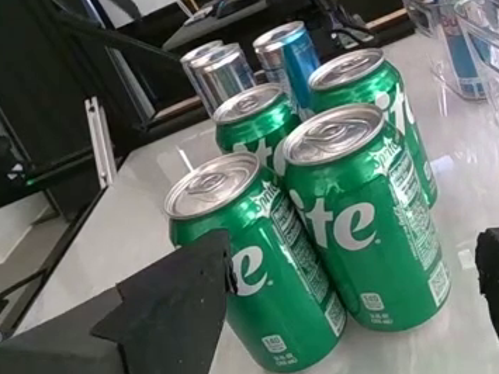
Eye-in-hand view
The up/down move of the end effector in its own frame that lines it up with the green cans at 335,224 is 4.6cm down.
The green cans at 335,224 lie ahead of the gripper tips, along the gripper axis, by 10.0cm.
